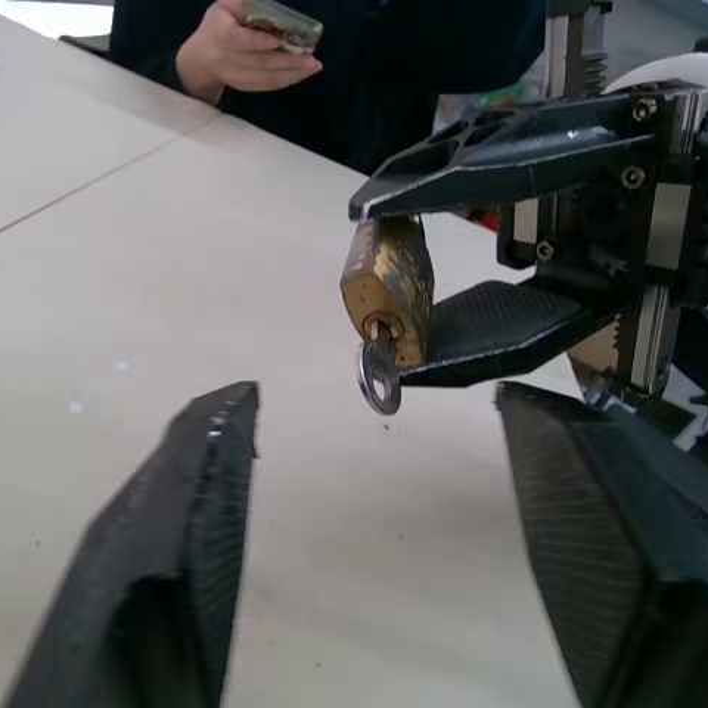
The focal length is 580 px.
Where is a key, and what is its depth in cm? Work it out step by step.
Position in the image: (376, 370)
Edges: (379, 325), (379, 413)
Span in pixels = 413 - 325 = 88 px
Actual span ≈ 1.6 cm
Depth = focal length × actual span / span in pixels = 580 × 1.6 / 88 = 10.5 cm
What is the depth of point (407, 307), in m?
0.100
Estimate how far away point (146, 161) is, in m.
0.456
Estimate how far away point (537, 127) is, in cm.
10.9
